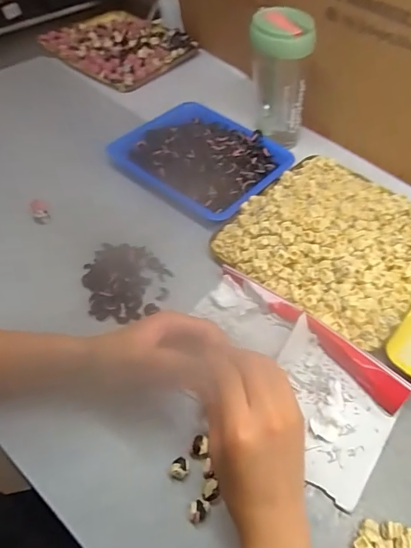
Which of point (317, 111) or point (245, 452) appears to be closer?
point (245, 452)

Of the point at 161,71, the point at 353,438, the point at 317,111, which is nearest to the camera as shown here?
the point at 353,438

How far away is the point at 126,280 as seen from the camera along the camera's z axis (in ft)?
1.544

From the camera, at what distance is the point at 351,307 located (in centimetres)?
39.1

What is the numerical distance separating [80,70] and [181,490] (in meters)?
0.711

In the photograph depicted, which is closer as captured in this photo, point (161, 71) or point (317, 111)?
point (317, 111)

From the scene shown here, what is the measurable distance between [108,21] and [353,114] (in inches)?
21.27

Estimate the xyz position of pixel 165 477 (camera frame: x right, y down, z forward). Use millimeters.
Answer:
(-26, 173, 347)

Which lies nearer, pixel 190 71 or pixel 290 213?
pixel 290 213

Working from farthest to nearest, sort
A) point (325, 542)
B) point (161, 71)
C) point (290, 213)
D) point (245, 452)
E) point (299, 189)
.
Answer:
point (161, 71)
point (299, 189)
point (290, 213)
point (325, 542)
point (245, 452)

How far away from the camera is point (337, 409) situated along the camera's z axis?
13.77 inches

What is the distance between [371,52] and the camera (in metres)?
0.492

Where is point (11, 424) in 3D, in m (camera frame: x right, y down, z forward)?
(-0.155, 0.129, 0.379)

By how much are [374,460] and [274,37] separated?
48.1cm

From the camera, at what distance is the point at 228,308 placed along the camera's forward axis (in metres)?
0.436

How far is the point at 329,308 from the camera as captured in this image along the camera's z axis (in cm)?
40.3

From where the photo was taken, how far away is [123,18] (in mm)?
835

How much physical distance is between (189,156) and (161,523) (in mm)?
420

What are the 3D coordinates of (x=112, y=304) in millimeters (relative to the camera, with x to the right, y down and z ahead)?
(-89, 33, 454)

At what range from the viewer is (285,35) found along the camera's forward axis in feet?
1.524

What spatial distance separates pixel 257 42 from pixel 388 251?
0.999ft

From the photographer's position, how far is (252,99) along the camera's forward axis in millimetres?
700

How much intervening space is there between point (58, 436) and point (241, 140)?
41.8cm
